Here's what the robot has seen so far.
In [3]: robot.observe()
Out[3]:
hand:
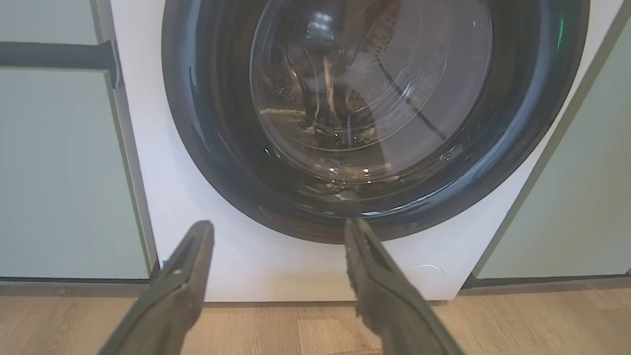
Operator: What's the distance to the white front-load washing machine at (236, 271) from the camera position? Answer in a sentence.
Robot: It's 59.0 centimetres away.
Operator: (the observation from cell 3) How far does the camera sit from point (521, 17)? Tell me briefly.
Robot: Maybe 38.8 centimetres.
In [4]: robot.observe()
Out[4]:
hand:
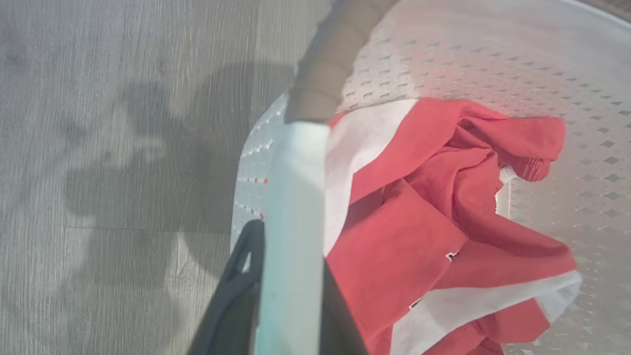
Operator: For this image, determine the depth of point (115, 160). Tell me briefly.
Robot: Roughly 33.3 centimetres.
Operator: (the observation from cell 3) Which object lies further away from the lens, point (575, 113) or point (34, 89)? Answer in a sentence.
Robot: Point (575, 113) is the farther one.
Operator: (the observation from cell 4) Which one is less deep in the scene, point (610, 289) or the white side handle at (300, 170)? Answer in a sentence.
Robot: The white side handle at (300, 170) is closer.
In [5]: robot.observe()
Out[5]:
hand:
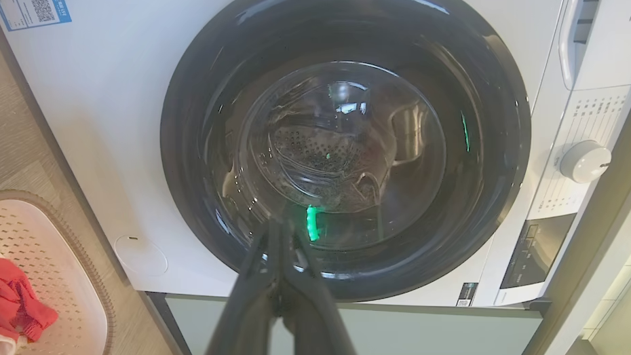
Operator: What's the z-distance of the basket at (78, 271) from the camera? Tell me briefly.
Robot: 41.7 centimetres from the camera.
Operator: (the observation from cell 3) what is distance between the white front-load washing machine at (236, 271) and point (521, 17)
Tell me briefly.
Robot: 54.9 centimetres or so.
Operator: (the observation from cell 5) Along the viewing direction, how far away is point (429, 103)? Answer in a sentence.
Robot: That's 42.8 centimetres.
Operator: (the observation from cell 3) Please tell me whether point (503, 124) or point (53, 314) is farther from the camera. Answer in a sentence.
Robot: That would be point (53, 314).
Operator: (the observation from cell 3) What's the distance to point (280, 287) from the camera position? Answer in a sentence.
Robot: It's 63.0 centimetres away.
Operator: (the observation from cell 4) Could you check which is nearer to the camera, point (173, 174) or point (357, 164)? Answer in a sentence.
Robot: Pretty sure it's point (357, 164).
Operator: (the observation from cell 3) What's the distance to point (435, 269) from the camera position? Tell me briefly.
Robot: Roughly 65.9 centimetres from the viewpoint.
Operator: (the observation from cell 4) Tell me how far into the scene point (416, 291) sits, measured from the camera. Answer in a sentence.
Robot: It's about 18.2 centimetres away.
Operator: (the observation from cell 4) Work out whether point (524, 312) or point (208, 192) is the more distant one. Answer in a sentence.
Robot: Point (208, 192) is the farther one.
